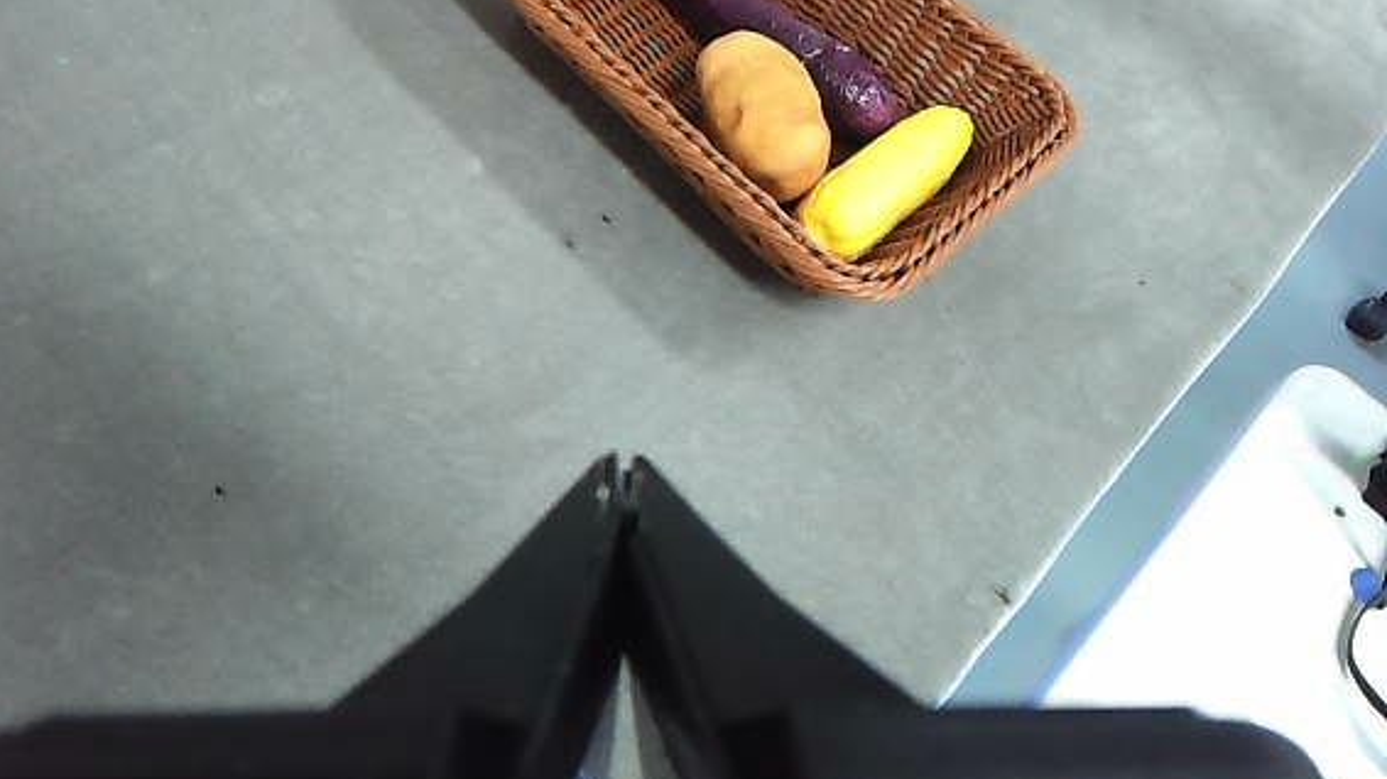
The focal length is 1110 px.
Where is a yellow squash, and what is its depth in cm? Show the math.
Pixel: (883, 182)
Edges: (865, 147), (917, 210)
Apparent span = √((917 − 865)² + (210 − 147)²) = 82 px
Actual span ≈ 3.9 cm
Depth = focal length × actual span / apparent span = 1110 × 3.9 / 82 = 52.8 cm
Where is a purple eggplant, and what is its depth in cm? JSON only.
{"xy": [780, 30], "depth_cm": 58.7}
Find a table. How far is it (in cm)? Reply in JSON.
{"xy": [187, 216], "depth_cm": 50.7}
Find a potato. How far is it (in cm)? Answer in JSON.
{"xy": [763, 111], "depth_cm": 53.0}
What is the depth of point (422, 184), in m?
0.539
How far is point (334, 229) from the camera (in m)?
0.517
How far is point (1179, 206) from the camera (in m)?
0.632
